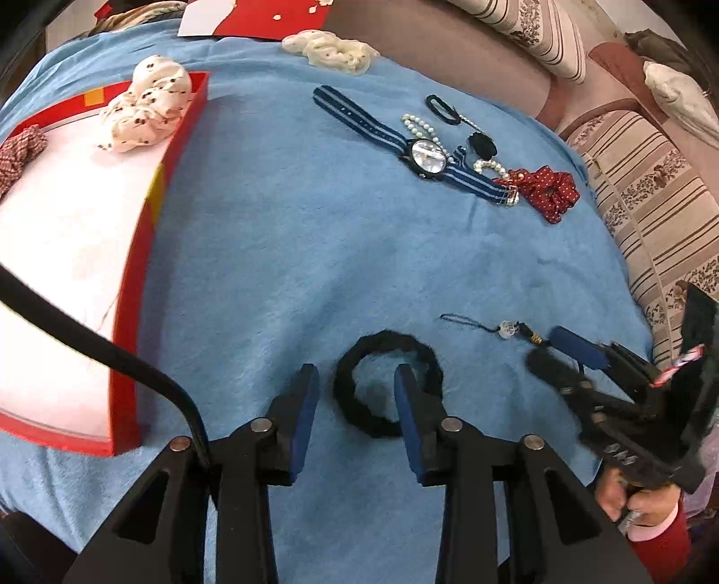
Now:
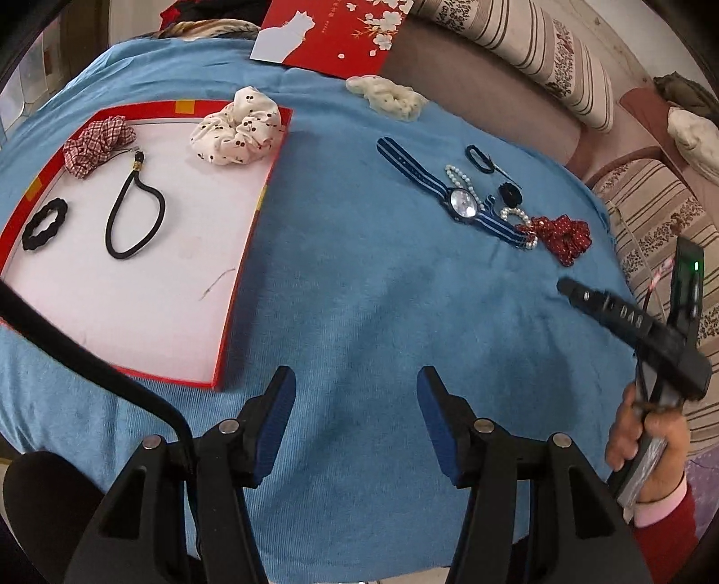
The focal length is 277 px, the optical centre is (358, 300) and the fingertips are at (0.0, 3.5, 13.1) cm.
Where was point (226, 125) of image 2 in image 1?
[127, 104]
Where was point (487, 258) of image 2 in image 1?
[463, 220]
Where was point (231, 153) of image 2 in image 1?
[133, 136]
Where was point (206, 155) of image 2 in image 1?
[105, 144]
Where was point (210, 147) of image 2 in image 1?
[108, 134]
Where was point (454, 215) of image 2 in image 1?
[418, 171]
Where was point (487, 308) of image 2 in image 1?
[469, 282]
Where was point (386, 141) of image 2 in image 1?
[324, 90]
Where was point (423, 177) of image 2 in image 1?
[376, 129]
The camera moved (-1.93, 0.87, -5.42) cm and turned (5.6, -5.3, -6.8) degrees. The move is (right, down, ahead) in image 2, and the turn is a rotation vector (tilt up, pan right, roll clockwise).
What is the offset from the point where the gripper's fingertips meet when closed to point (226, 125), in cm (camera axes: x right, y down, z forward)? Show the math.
In image 1: (127, 104)
Lens distortion: too large to triangulate
Depth by eye ≈ 18.5 cm
Right of the camera ≈ -11.4 cm
Down from the camera ≈ -15.2 cm
Offset = (right, down, depth) - fingertips = (-11.4, -15.2, 18.5) - (0.0, 3.5, 13.1) = (-11.4, -18.7, 5.4) cm
Between the fingers? no
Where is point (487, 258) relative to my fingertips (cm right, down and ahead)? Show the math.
In image 1: (463, 220)
Lens distortion: too large to triangulate
Depth by eye ≈ 26.2 cm
Right of the camera ≈ 13.4 cm
Down from the camera ≈ -4.3 cm
Offset = (right, down, depth) - fingertips = (13.4, -4.3, 26.2) - (0.0, 3.5, 13.1) = (13.4, -7.8, 13.1) cm
Between the fingers? no
